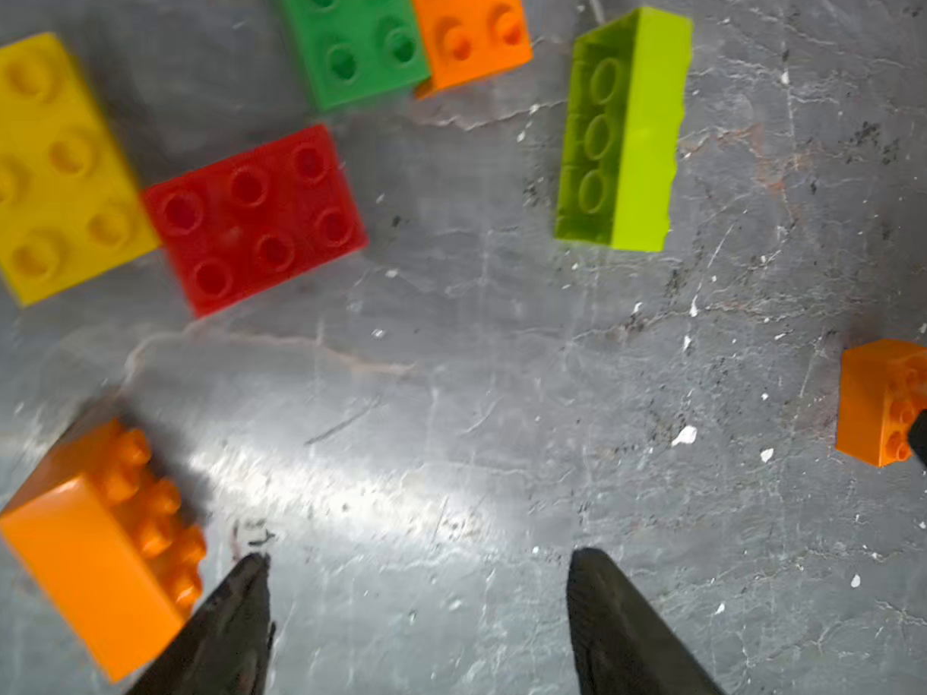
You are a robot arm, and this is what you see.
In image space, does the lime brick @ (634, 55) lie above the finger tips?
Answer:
yes
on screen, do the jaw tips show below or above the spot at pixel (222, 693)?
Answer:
above
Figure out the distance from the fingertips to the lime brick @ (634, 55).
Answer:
13.8 cm
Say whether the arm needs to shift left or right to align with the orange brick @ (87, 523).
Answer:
left
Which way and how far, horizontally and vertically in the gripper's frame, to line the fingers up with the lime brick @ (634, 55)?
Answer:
right by 6.0 cm, then up by 7.9 cm
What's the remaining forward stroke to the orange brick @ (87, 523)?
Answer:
2.0 cm
